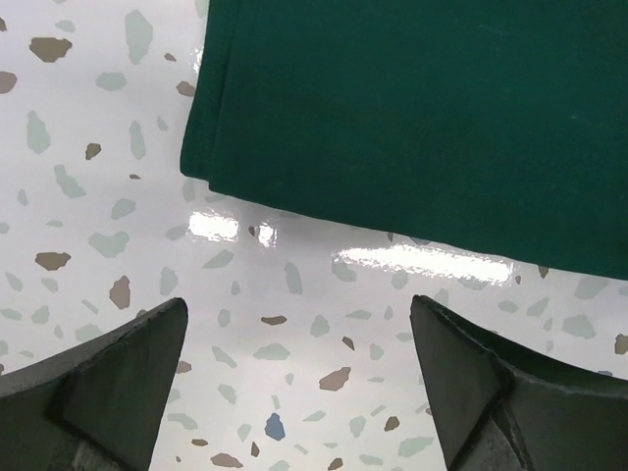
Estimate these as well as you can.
Identify the one closer to the camera: the spot at (363, 89) or the spot at (465, 316). spot at (363, 89)
Does the spot at (171, 189) appear deeper in the image than the spot at (483, 26)? yes
20 inches: is the spot at (376, 88) farther than that from the camera? no
depth from camera for the spot at (78, 186)
I need it in inches. Digits only. 7.7
Using depth, how far is the spot at (588, 83) from the spot at (171, 189) (inches)? Digits only. 8.1
How far away does the spot at (588, 83) sit from the point where this was shot (inches)? Digits only. 6.9
